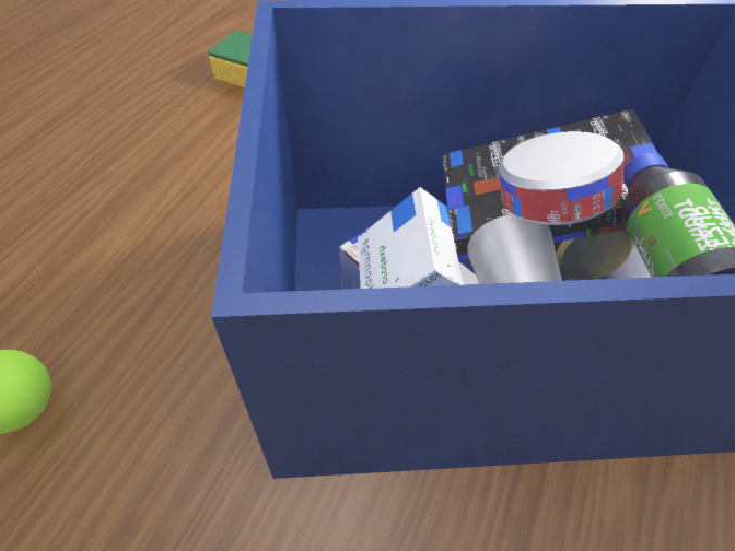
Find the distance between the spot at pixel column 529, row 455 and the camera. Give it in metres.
0.405 metres
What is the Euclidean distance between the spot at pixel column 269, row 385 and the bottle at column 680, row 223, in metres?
0.267 metres
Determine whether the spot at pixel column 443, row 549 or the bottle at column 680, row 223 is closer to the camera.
the bottle at column 680, row 223
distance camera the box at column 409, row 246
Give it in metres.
0.380 metres
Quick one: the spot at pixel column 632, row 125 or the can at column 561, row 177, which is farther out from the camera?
the spot at pixel column 632, row 125
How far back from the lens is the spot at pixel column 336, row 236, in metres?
0.563 metres
